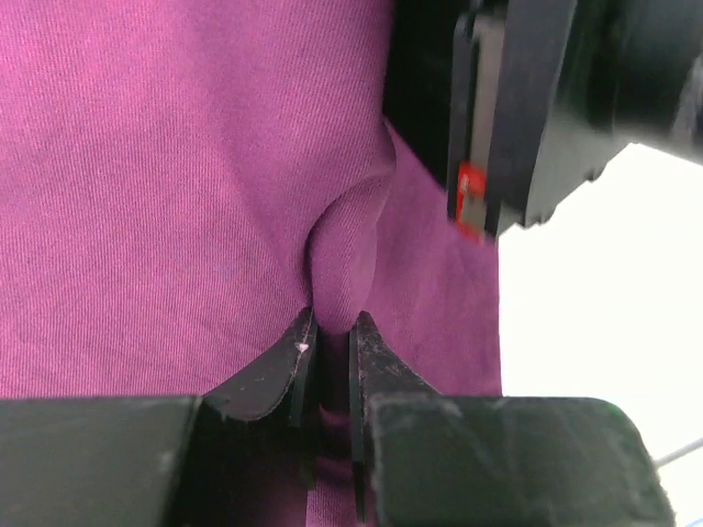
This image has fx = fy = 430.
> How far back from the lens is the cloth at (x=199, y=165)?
13.2 centimeters.
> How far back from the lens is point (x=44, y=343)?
13.6 centimeters.
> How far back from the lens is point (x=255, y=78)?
11.2 centimeters.
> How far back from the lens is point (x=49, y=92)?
12.7 centimeters.
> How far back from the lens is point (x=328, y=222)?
11.9 centimeters.
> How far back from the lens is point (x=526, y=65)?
6.6 centimeters.
